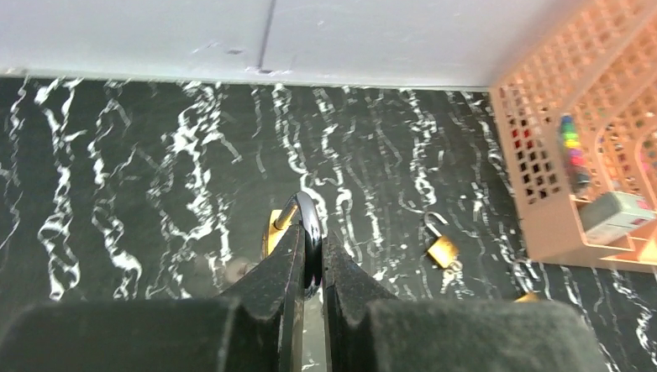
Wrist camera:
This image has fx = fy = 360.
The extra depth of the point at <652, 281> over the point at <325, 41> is 94 mm.
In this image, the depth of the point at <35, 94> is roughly 404 mm.
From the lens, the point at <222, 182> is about 431 mm away.
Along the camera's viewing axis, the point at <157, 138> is 429 mm out.
